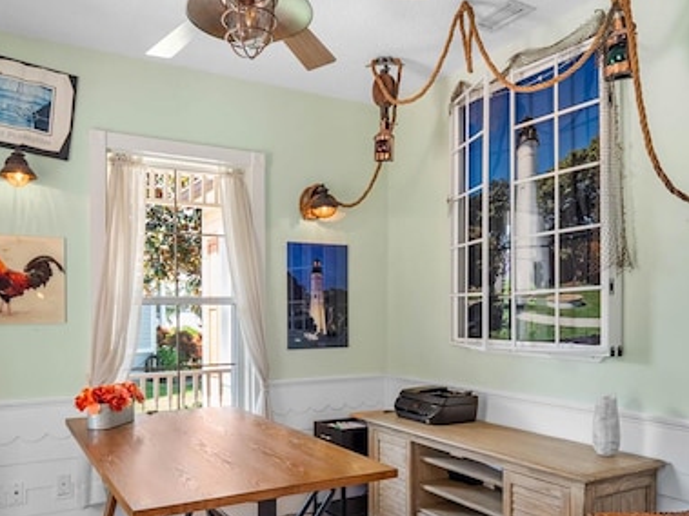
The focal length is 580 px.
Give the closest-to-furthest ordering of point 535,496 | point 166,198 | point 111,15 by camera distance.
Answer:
point 535,496
point 111,15
point 166,198

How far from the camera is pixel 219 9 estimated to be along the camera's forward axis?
6.80 ft

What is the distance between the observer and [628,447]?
2889 millimetres

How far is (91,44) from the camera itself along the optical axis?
3531 millimetres

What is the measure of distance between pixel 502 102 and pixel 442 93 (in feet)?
2.18

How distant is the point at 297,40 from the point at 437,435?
215cm

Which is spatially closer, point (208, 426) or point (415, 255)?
point (208, 426)

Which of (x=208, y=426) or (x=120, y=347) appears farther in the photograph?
(x=120, y=347)

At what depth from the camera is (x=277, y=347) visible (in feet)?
13.4

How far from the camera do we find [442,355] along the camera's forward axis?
4071mm

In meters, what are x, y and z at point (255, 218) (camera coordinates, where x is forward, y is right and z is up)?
(4.05, -0.62, 0.26)

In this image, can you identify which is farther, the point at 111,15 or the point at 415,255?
the point at 415,255

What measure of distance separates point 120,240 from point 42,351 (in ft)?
2.65

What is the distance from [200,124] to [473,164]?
5.89ft

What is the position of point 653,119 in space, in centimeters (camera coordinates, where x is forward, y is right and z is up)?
(298, 147, 65)

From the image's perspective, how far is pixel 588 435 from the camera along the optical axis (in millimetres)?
3078

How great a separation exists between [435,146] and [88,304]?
101 inches

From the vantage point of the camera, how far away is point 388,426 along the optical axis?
3545mm

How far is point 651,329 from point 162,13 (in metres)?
2.97

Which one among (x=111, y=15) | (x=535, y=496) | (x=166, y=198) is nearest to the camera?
(x=535, y=496)

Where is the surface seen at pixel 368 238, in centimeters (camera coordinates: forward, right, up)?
(458, 17, 13)

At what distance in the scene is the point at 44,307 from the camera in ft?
10.8

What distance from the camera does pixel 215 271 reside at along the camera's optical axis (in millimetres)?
4001
